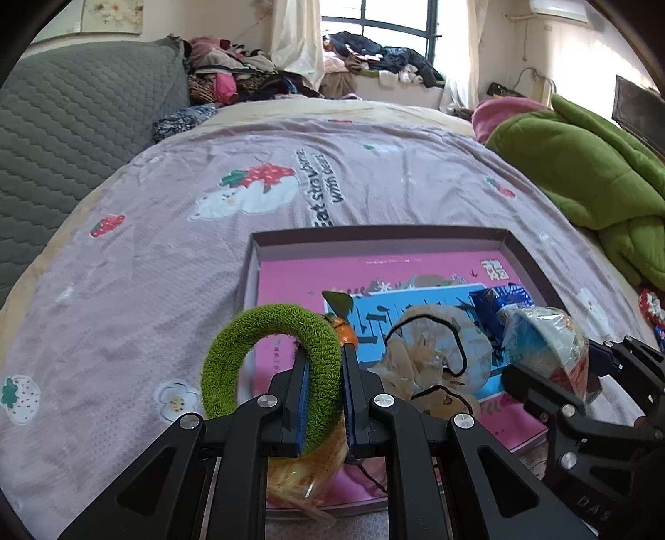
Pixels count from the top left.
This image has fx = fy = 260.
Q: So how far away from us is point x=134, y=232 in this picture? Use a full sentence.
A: The distance between the lens and point x=134, y=232 is 27.2 centimetres.
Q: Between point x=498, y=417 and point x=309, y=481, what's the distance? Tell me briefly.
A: Straight-line distance, point x=498, y=417 to point x=309, y=481: 14.5 centimetres.
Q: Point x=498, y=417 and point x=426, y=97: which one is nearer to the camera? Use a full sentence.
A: Weighing point x=498, y=417 against point x=426, y=97 for camera distance, the nearer is point x=498, y=417.
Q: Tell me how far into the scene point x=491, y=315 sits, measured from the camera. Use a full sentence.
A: Point x=491, y=315 lies at roughly 19.0 centimetres from the camera.
